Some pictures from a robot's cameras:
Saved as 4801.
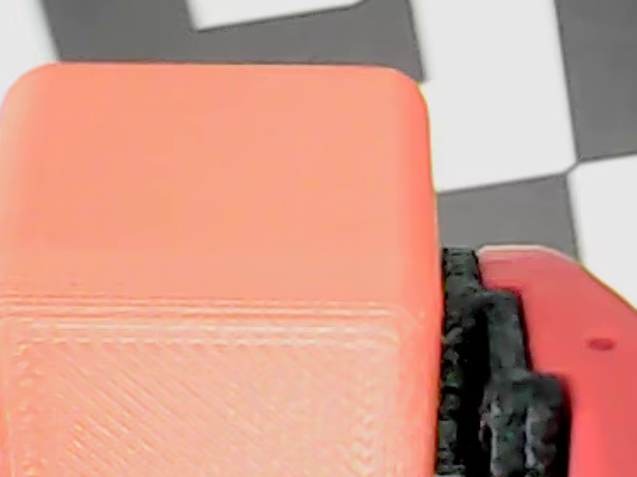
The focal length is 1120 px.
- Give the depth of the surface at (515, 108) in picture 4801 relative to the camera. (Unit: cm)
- 10.3 centimetres
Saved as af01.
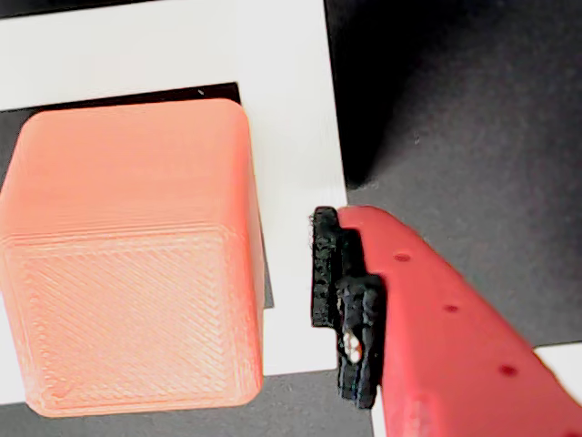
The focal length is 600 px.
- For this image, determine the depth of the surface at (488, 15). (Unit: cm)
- 6.5 centimetres
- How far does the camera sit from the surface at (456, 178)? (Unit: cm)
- 7.3 centimetres
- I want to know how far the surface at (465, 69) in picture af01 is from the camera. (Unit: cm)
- 6.7 centimetres
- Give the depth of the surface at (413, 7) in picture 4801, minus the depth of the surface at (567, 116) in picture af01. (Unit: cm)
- 3.0 centimetres
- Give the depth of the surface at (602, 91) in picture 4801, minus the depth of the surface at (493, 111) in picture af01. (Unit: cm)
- 3.3 centimetres
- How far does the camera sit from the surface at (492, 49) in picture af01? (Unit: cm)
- 6.6 centimetres
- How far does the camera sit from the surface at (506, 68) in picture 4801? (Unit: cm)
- 10.2 centimetres
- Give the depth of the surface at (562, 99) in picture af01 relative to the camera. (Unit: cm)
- 6.8 centimetres
